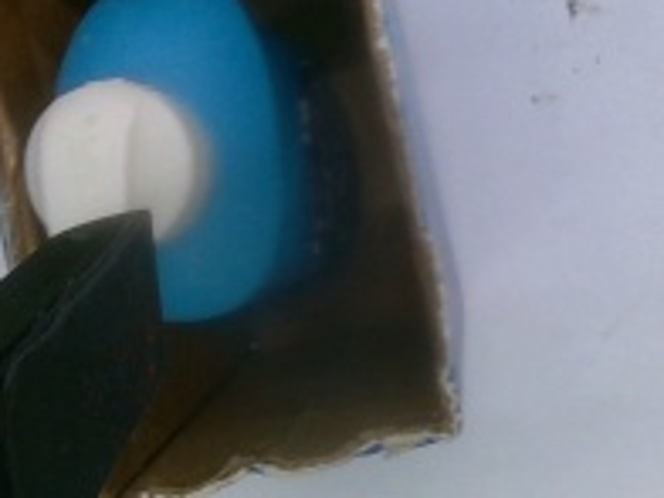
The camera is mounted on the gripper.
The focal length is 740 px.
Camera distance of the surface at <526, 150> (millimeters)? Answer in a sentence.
The range from the camera to the surface at <526, 150> is 315 mm.
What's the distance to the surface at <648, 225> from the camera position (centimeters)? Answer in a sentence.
The distance from the camera to the surface at <648, 225> is 31.1 cm.
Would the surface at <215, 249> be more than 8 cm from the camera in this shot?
yep
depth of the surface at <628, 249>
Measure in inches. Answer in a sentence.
The range from the camera to the surface at <628, 249> is 12.4 in.
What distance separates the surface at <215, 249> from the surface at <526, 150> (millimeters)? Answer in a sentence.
The vector from the surface at <215, 249> to the surface at <526, 150> has a length of 195 mm.
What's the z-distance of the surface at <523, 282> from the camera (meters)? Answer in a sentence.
The surface at <523, 282> has a depth from the camera of 0.322 m.
